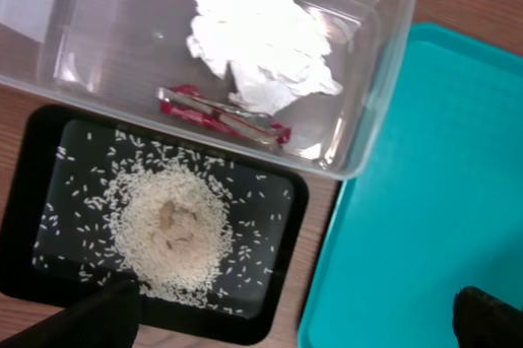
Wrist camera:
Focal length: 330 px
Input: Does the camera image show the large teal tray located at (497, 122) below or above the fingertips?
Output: Above.
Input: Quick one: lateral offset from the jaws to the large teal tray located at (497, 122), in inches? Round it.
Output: Right 9 in.
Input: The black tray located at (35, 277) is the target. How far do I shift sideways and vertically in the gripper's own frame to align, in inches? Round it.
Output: Left 11 in / down 7 in.
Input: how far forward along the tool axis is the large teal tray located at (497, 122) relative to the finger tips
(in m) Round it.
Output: Roughly 0.31 m.
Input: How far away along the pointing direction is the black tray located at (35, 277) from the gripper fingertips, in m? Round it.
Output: Roughly 0.19 m.
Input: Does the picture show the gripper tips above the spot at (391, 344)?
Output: Yes.
